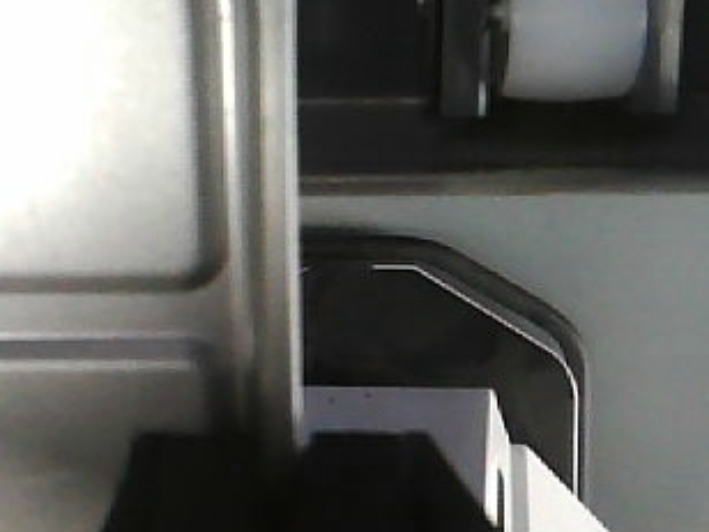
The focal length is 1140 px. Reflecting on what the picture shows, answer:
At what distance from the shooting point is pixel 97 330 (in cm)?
11.5

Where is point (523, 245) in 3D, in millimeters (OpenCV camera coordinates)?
(141, -18, 971)

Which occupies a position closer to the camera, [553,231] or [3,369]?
[3,369]

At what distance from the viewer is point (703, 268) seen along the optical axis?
3.034ft

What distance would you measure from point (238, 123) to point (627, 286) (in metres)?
0.825

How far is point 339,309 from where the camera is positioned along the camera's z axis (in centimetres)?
84.1

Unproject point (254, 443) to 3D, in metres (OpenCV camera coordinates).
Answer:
(-0.010, 0.017, 0.110)

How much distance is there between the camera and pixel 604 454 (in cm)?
102.1

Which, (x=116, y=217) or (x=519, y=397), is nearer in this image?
(x=116, y=217)

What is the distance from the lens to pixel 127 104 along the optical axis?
0.114 meters

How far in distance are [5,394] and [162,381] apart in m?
0.017

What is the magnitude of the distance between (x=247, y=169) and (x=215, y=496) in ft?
0.110

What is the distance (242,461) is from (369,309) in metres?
0.737

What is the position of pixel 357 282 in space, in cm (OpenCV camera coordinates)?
(0.3, 1.2, 84.0)

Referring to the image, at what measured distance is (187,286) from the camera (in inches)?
4.54

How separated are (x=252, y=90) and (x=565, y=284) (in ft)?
2.869

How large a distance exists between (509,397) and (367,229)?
0.541ft

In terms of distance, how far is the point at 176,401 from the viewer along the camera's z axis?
0.384 ft

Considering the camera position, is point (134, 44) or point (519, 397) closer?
point (134, 44)

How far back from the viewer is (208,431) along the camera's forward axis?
0.386 feet

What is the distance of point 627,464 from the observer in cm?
101.7
